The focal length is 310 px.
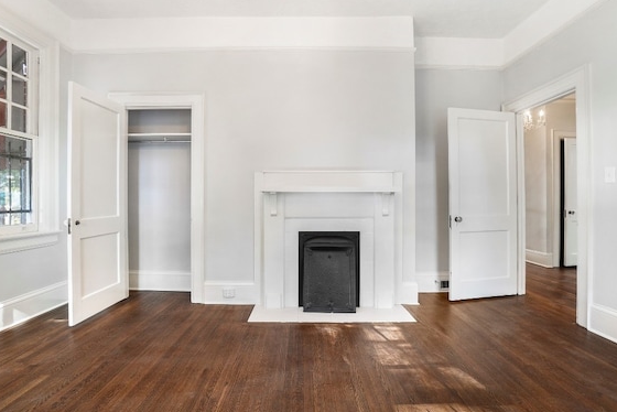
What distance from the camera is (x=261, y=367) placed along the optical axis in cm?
198

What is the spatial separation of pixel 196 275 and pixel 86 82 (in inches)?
95.7

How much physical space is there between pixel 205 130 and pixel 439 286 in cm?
321

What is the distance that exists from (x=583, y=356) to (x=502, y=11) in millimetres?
3203

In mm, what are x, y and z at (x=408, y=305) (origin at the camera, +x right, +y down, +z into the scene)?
(1028, 1033, 3188)

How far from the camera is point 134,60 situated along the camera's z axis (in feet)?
10.9

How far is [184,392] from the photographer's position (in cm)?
171

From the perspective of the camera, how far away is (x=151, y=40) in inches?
130

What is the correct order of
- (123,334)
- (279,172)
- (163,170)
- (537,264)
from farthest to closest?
(537,264)
(163,170)
(279,172)
(123,334)

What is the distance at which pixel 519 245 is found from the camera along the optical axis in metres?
3.59

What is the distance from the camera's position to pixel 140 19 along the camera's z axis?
130 inches

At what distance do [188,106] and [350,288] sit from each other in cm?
254

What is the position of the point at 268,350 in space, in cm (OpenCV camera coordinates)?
(-29, 105, 221)

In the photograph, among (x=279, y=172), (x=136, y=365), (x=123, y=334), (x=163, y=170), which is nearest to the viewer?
(x=136, y=365)

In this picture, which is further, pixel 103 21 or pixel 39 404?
pixel 103 21

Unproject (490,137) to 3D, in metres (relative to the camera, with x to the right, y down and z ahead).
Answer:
(2.04, -0.77, 3.51)

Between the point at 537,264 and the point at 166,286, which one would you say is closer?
the point at 166,286

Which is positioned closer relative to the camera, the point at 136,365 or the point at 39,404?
the point at 39,404

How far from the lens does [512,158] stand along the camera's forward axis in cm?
356

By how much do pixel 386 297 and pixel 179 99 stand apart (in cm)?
299

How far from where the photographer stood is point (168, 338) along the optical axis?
2.40 m

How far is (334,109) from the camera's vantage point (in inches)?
129

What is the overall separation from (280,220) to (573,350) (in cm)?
253
